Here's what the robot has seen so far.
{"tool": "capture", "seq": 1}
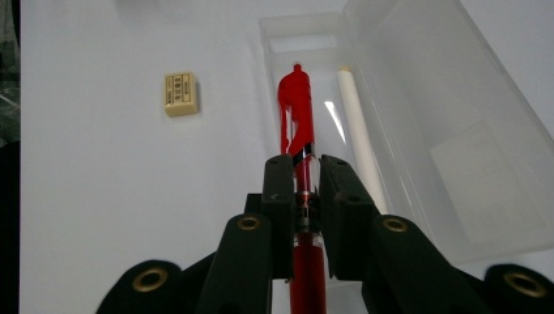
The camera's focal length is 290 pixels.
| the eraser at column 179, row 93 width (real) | 2.4 centimetres |
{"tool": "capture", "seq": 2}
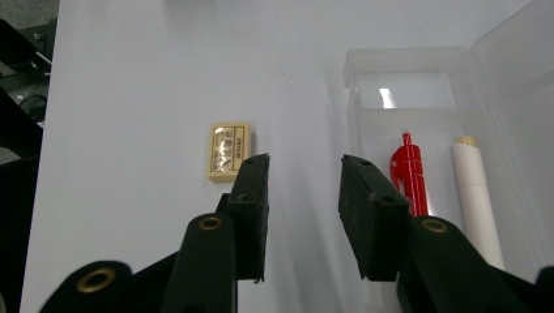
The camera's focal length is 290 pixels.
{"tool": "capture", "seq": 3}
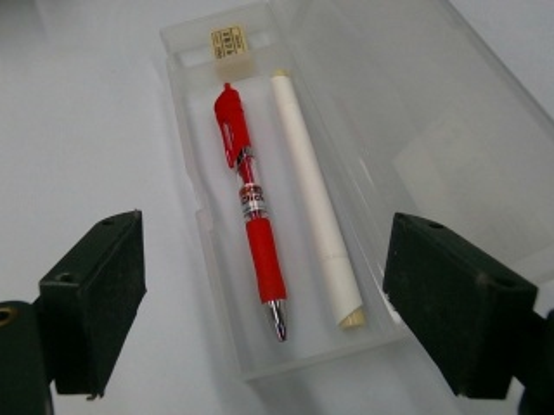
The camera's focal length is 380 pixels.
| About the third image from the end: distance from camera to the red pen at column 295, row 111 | 10.7 centimetres |
